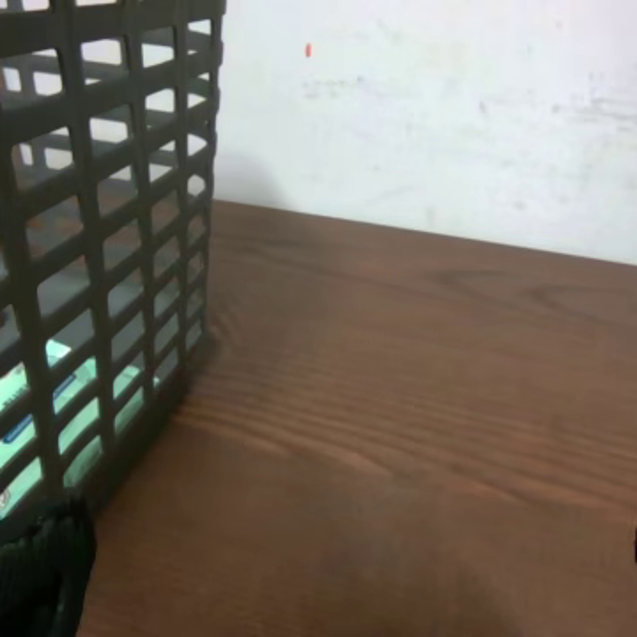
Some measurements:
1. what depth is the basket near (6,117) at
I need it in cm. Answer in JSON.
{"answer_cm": 15.2}
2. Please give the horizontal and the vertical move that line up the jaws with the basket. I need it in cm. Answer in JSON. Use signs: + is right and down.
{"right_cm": -9.4, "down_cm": -5.4}
